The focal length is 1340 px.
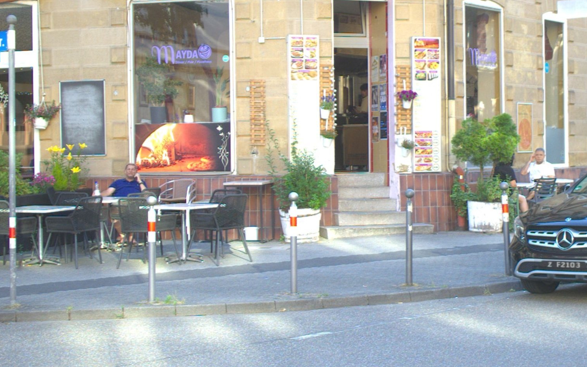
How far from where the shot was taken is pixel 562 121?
2537 centimetres

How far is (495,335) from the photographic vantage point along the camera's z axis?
36.5 ft

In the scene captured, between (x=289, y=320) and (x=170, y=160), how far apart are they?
8.83 m

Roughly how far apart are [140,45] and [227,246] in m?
3.76

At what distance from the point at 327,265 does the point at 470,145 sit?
4807 millimetres

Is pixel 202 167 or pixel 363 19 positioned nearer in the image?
pixel 202 167

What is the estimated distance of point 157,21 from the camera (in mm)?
22872

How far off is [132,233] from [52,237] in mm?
2371

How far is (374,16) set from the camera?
21.8m

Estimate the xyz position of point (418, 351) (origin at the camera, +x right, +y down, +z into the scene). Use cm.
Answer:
(96, 129, 1031)

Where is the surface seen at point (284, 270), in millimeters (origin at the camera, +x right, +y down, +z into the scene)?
(-114, 1055, 16430)

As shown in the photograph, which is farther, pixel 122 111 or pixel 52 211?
pixel 122 111

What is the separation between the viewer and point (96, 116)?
21.3 m

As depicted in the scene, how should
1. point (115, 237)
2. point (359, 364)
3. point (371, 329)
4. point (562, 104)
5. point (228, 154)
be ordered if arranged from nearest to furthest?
point (359, 364)
point (371, 329)
point (115, 237)
point (228, 154)
point (562, 104)

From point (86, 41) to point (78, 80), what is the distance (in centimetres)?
64

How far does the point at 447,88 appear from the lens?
2093 cm

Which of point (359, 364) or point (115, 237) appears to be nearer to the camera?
point (359, 364)

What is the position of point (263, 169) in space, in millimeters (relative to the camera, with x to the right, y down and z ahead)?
(-462, -219, 20463)

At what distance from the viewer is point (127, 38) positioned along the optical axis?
21.1 meters

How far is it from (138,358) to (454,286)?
4.98 m

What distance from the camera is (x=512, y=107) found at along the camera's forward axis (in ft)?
75.2

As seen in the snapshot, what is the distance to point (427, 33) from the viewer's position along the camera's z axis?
20.9m

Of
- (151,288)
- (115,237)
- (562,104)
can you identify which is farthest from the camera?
(562,104)
